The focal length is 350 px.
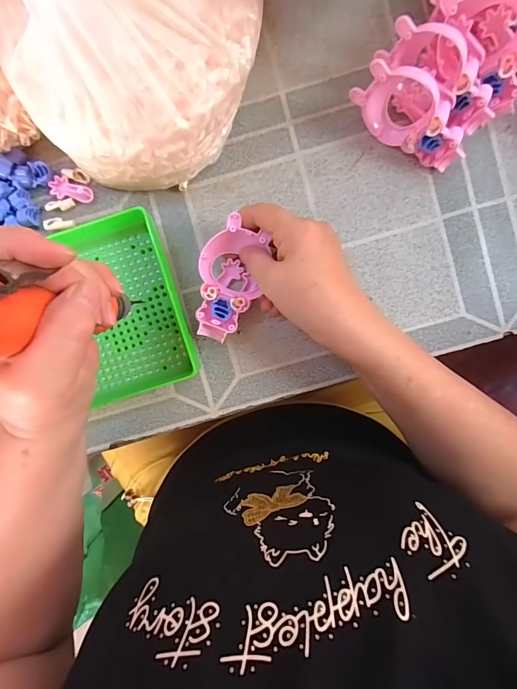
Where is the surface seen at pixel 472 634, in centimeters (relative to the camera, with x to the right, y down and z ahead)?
(9.1, 12.3, 14.9)

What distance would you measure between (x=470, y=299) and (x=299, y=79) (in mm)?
251

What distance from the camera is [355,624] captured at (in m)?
0.16

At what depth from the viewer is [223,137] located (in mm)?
307

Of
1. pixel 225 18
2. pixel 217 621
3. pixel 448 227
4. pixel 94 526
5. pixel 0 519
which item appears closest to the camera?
pixel 217 621

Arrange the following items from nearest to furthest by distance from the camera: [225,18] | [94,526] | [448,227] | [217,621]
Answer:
[217,621], [225,18], [448,227], [94,526]

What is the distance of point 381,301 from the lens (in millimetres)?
321

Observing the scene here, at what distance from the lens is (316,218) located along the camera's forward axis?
0.32 m

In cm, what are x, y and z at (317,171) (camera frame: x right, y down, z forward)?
(5.4, -15.6, 31.7)

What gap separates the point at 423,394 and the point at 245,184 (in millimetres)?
236

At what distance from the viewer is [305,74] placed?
1.037 feet

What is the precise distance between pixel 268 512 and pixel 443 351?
0.22 metres

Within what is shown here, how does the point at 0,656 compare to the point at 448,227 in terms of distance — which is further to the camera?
the point at 448,227

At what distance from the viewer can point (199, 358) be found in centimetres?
32.4

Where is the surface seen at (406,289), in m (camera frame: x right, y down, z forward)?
(0.136, -0.050, 0.320)

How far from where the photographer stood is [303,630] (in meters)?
0.16

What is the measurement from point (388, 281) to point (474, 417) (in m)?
0.13

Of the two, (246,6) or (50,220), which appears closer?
(246,6)

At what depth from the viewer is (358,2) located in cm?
31.0

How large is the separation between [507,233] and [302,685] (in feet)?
1.18

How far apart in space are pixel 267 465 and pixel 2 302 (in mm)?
222

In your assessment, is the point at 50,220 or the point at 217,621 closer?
the point at 217,621

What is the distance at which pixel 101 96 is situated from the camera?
22.7 centimetres
